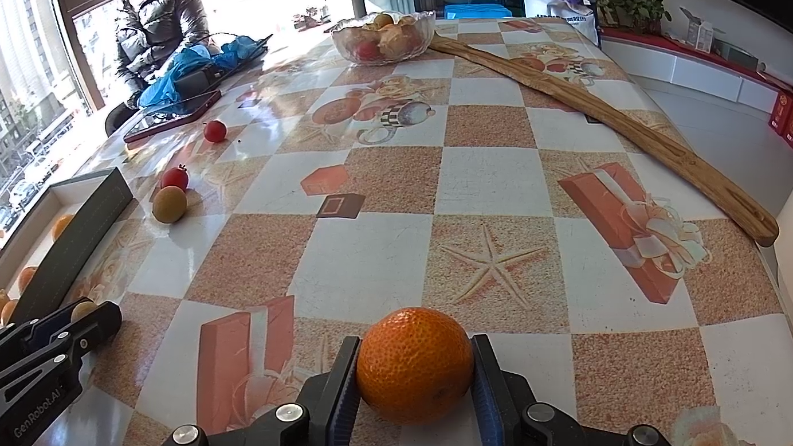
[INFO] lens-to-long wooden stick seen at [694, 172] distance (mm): 164
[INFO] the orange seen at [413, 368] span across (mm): 34
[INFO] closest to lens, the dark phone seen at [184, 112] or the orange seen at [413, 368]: orange
